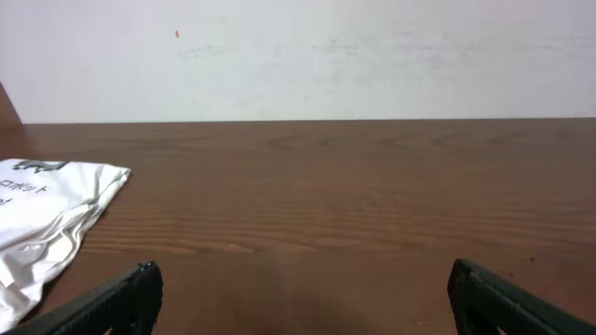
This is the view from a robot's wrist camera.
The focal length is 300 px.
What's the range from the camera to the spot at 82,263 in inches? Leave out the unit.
12.1
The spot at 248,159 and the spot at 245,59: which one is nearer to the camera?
spot at 248,159
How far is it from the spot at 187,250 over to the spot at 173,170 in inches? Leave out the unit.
6.9
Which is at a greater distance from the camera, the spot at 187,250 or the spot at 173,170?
spot at 173,170
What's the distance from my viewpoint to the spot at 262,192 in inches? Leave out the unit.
16.2
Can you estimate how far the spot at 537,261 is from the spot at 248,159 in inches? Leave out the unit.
15.3
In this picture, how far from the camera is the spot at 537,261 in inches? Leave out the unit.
12.1
